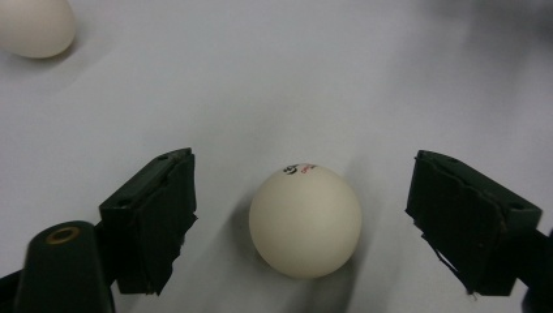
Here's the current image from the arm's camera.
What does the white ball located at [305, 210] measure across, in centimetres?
About 3.8 cm.
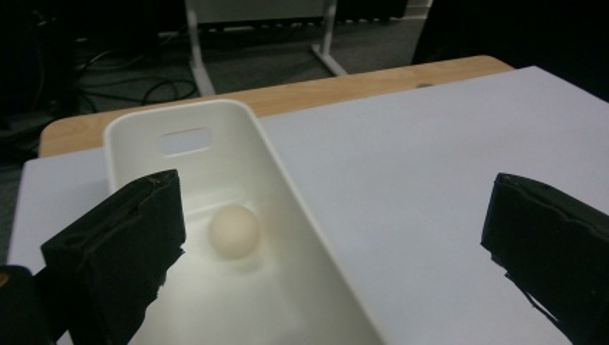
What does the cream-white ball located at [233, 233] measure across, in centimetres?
About 4.0 cm.
